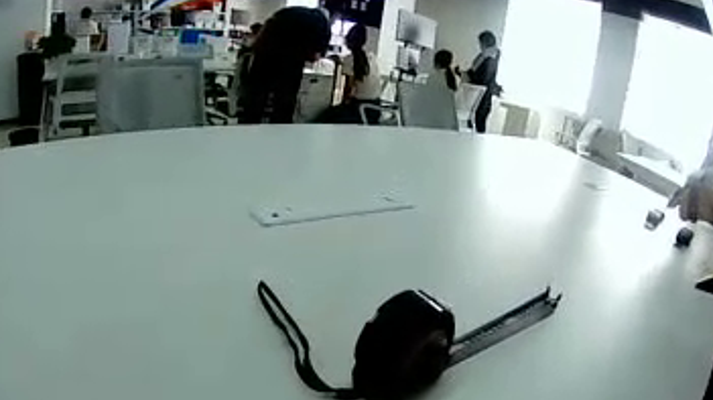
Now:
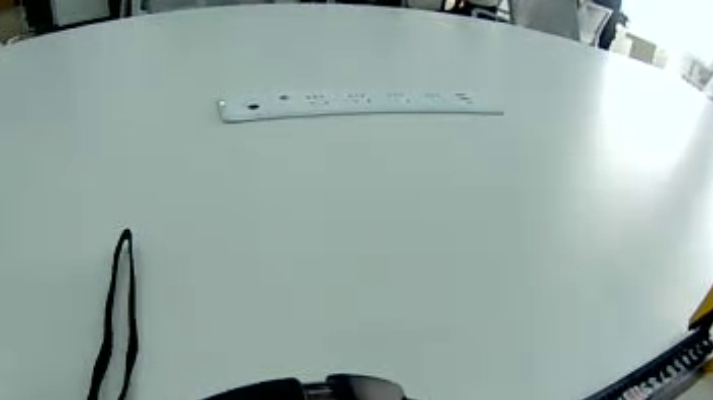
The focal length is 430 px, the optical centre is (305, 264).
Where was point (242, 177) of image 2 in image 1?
[296, 255]
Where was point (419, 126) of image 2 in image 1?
[371, 221]
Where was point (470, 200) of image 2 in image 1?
[411, 257]
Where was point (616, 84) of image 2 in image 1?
[497, 163]
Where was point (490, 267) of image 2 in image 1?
[431, 284]
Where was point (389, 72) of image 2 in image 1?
[338, 185]
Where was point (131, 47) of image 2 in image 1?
[142, 165]
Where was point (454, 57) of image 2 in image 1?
[372, 168]
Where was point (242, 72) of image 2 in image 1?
[247, 189]
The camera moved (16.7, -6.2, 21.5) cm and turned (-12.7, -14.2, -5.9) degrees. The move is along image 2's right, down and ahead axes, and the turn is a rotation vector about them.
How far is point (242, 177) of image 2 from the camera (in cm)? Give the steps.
Match in image 1: (296, 255)
Lens distortion: small
Without the rotation = (296, 255) rotated by (12.7, 14.2, 5.9) degrees = (412, 160)
Disparity in x = 412 - 242 = 170 px
Pixels from centre = 412 - 305 = 107 px
Depth = (focal length × move right - pixels from centre × move ahead) / disparity = (430 × 16.7 - 107 × 21.5) / 170 = (7181 - 2300.5) / 170 = 4880.5 / 170 = 28.7 cm
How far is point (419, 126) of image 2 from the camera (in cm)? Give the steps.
Match in image 1: (371, 221)
Lens distortion: too large to triangulate
Estimated depth ≈ 36.5 cm
